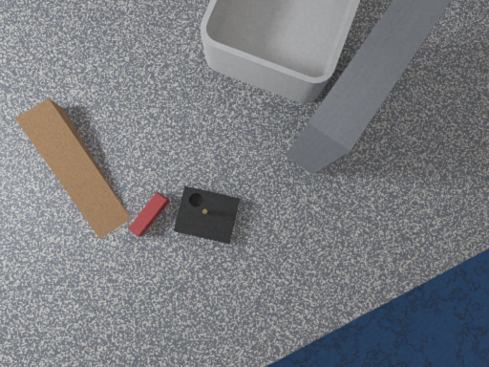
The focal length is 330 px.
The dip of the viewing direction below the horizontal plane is 83°.
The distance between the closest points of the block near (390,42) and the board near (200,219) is 8 cm.
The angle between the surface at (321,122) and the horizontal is 0°.
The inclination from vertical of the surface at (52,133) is 80°.
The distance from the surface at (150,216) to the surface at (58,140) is 14 cm.
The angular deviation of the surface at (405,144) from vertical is 90°.
